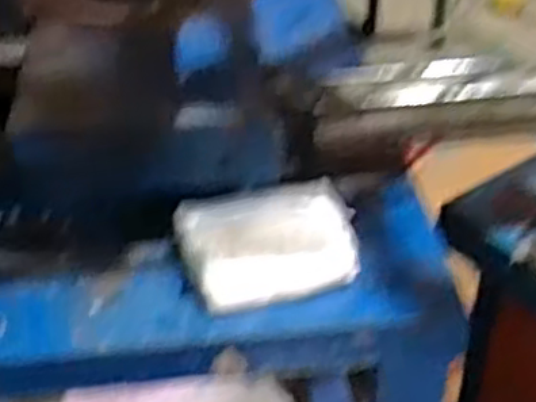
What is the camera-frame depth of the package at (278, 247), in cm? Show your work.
Edge pixels: (181, 262), (353, 228)
True size parallel to the image plane ≈ 13.6 cm
Apparent size = √((353 - 181)² + (262 - 228)²) = 175 px
Focal length ≈ 880 px
Distance = focal length × true size / apparent size = 880 × 13.6 / 175 = 68.4 cm
